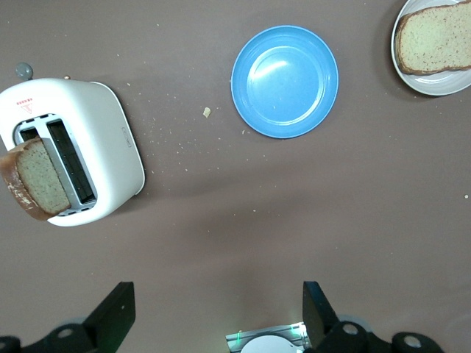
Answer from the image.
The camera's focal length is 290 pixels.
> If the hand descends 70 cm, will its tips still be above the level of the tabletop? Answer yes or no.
No.
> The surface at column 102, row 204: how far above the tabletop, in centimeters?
Around 16.4 cm.
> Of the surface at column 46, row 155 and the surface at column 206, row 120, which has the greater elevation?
The surface at column 46, row 155.
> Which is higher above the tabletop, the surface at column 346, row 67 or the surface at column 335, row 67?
The surface at column 335, row 67.
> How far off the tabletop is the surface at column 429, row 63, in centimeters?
Around 2.1 cm.
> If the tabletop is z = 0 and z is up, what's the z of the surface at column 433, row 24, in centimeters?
Around 1.8 cm.
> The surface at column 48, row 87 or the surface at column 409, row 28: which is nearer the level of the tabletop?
The surface at column 409, row 28.
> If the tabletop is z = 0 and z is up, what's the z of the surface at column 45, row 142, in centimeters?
Around 15.9 cm.
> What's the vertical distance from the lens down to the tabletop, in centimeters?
Around 57.7 cm.
